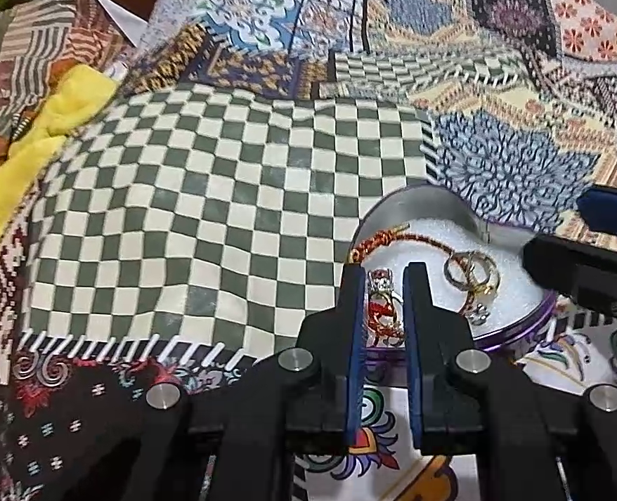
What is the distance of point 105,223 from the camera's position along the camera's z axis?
0.23m

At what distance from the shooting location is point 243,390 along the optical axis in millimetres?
81

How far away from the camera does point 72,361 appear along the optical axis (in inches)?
7.61

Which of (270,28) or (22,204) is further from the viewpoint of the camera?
(270,28)

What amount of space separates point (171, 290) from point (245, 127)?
4.65 inches

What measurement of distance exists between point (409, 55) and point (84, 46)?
26.20 inches

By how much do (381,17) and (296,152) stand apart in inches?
14.00

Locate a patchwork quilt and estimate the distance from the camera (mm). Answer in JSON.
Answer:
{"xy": [261, 165], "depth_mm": 256}

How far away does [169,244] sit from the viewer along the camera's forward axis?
213 millimetres

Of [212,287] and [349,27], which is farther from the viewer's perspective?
[349,27]

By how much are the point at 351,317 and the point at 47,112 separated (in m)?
0.45

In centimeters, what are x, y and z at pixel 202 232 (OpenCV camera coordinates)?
(-5.6, -0.8, 22.6)

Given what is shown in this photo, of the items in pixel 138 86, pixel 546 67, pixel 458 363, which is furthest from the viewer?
pixel 546 67

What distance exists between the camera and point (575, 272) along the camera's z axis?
110 millimetres

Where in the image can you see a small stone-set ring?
(379, 281)

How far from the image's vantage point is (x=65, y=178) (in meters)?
0.24

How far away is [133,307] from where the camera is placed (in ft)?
0.67

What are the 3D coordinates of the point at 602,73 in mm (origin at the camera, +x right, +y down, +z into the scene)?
(433, -251, 492)

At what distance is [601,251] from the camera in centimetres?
10.5
